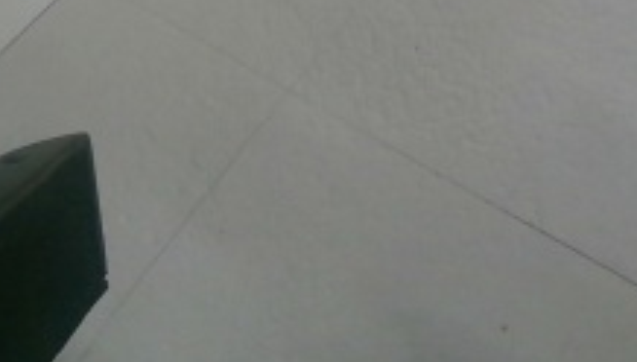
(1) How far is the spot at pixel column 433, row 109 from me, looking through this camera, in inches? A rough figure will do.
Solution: 8 inches
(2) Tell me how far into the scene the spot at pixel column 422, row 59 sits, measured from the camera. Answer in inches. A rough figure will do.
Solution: 8 inches
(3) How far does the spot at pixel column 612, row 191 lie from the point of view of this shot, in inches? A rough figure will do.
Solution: 7 inches
